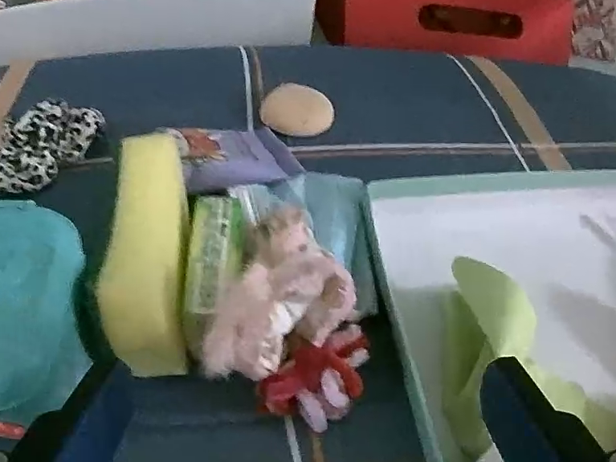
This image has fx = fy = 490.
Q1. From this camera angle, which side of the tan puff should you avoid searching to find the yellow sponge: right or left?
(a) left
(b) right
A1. b

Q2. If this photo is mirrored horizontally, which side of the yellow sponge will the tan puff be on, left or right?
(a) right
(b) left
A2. b

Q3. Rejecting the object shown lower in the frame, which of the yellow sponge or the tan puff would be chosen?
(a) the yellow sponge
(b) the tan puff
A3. b

